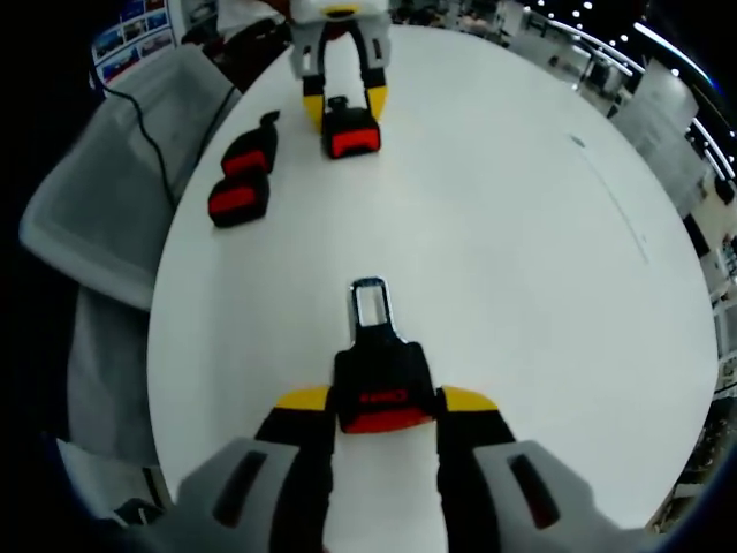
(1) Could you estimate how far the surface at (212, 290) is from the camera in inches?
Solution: Close to 6 in.
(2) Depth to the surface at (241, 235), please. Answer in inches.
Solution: Roughly 7 in from the viewpoint.
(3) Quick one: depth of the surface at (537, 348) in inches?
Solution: Its depth is about 6 in.
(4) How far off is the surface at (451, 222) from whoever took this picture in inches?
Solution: I'd say 7 in.
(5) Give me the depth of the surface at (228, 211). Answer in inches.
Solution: Its depth is about 7 in.
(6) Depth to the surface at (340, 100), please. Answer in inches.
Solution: Estimated at 10 in.
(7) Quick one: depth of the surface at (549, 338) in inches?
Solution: Looks like 6 in.
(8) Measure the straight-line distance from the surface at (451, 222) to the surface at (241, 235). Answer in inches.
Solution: Around 7 in, point to point.
